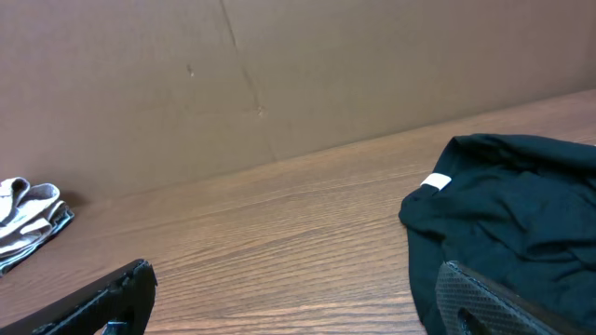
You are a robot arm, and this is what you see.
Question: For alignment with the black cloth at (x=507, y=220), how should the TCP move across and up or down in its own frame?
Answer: right 20.4 cm; down 9.6 cm

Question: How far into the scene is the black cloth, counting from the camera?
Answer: about 28.9 cm

